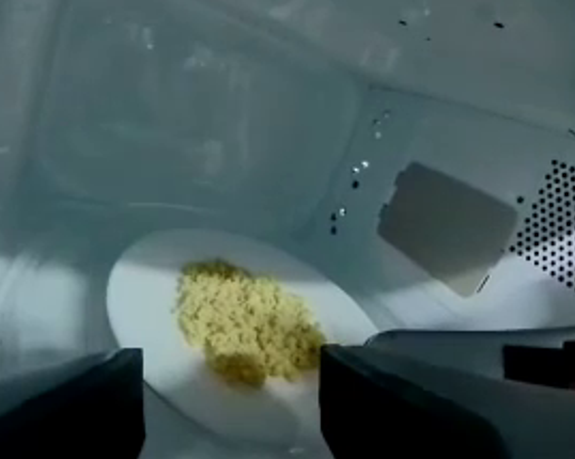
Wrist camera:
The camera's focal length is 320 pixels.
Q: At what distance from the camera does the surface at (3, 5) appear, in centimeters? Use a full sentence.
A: The surface at (3, 5) appears at a camera distance of 9.3 cm.
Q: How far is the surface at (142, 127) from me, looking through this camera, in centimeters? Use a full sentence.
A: In this image, the depth of the surface at (142, 127) is roughly 21.2 cm.
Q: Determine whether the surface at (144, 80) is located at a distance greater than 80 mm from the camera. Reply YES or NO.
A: YES
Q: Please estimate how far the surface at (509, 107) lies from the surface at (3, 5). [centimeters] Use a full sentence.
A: The surface at (509, 107) and the surface at (3, 5) sit about 29.5 cm from each other.
